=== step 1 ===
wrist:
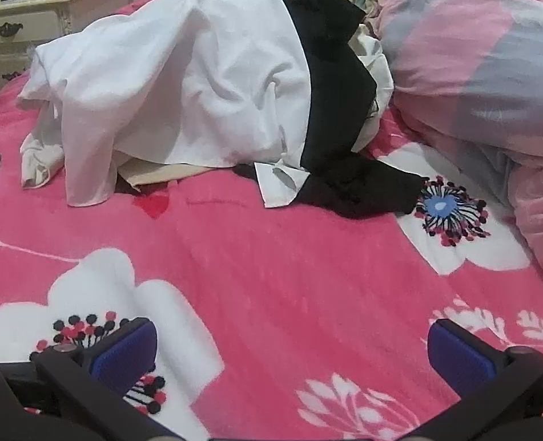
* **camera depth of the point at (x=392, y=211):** 38.8 cm
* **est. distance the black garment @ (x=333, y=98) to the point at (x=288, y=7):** 12.2 cm
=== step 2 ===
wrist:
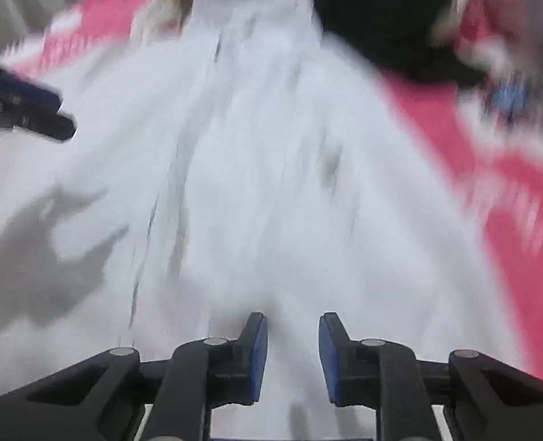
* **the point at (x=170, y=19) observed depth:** 54.5 cm
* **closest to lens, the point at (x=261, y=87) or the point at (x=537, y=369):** The point at (x=537, y=369)
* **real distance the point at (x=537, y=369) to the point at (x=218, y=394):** 22.2 cm
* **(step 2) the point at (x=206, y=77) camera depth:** 43.1 cm
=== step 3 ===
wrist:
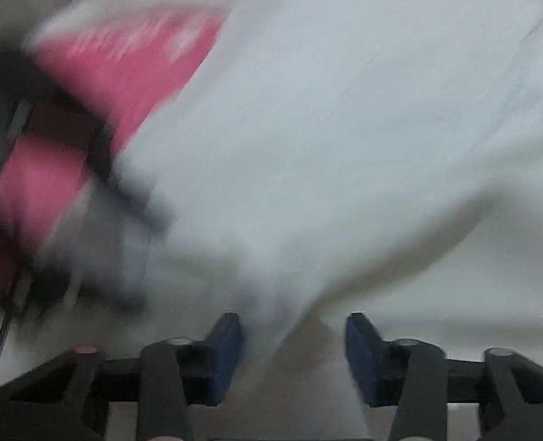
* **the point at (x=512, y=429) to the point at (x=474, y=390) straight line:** 3.0 cm
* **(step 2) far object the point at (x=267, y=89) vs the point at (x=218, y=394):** The point at (x=267, y=89)
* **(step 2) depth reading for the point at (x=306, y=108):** 36.6 cm
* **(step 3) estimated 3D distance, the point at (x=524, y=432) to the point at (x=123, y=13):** 46.3 cm
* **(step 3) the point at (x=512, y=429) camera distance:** 5.6 cm
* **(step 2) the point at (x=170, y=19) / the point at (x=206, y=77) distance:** 19.1 cm
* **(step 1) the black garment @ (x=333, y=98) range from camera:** 43.0 cm
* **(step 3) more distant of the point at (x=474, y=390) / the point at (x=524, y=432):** The point at (x=474, y=390)
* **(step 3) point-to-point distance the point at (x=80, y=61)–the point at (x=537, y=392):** 43.1 cm
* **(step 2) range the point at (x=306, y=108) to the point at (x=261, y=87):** 6.2 cm
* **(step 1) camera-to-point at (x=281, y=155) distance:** 41.9 cm
